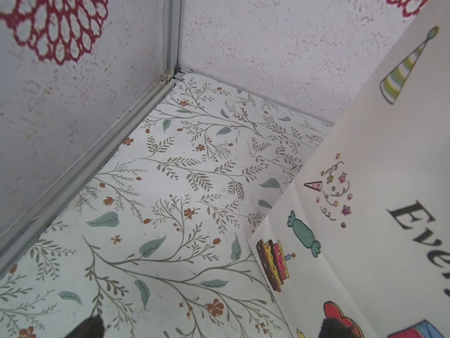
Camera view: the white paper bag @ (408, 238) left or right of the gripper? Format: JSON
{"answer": "right"}
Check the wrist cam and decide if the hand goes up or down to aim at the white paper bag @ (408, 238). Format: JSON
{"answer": "up"}
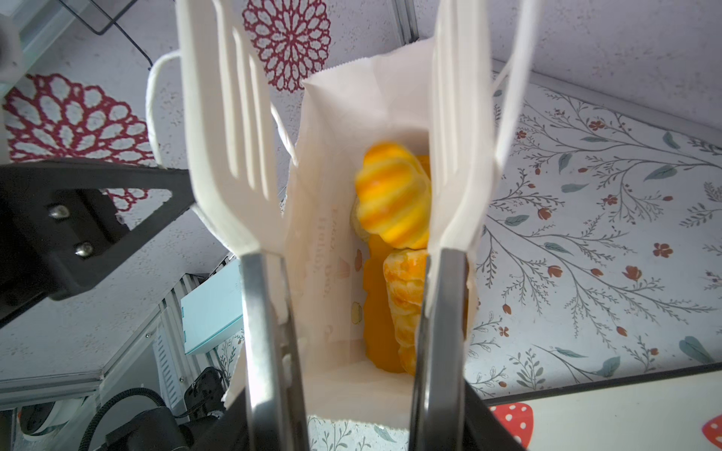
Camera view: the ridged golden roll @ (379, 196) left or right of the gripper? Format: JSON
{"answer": "right"}
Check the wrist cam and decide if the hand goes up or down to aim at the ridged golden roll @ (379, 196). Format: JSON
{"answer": "up"}
